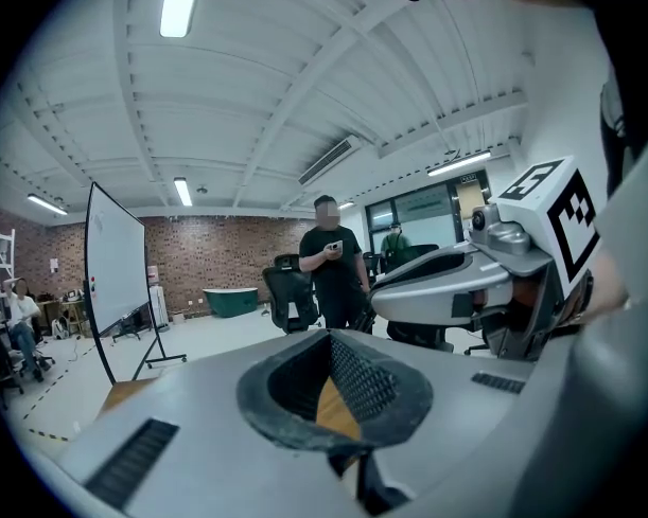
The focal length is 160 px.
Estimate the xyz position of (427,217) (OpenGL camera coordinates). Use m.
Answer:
(2.991, 1.187, -4.047)

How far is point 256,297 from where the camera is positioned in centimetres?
390.7

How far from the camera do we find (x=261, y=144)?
6.445 feet

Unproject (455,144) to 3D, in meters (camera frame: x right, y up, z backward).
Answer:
(2.734, 2.386, -2.307)

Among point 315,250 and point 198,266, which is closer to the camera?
point 315,250

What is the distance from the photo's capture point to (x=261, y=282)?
4.522 m

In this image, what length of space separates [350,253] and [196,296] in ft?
13.470

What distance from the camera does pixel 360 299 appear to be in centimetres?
127.6

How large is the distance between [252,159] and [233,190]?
1.597 metres

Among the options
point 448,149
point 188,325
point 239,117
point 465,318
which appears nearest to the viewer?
point 465,318

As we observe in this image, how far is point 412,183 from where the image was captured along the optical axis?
13.208 feet

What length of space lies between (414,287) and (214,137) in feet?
9.521

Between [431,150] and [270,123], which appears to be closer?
[270,123]

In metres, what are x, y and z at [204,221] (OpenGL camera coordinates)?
(-3.147, 0.960, -3.597)

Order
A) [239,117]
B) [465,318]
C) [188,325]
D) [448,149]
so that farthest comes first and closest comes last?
[188,325] > [448,149] > [239,117] > [465,318]

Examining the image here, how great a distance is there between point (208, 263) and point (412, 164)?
222.78 inches

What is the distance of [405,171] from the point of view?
11.759 feet

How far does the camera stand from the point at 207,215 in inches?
143.67

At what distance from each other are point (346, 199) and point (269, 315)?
4157mm

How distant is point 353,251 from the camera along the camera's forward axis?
1.377 metres

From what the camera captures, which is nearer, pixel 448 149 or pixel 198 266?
pixel 448 149

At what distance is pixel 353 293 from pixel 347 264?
247mm

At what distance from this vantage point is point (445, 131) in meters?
1.724
